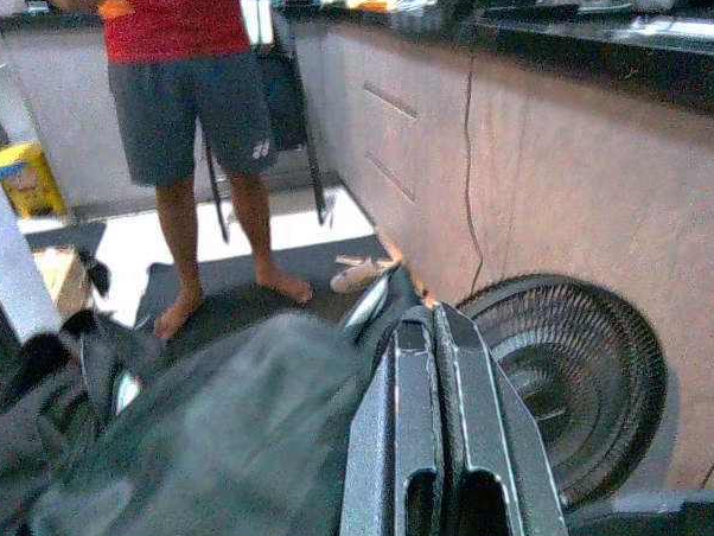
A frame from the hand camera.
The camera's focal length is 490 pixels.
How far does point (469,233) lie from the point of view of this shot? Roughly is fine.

109cm

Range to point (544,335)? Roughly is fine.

56cm

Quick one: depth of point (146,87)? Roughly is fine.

107cm

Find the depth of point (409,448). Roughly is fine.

7cm

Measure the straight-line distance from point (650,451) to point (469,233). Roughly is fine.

55cm

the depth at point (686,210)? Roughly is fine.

57cm

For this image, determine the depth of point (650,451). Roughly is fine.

70cm

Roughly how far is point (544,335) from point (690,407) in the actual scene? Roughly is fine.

25cm

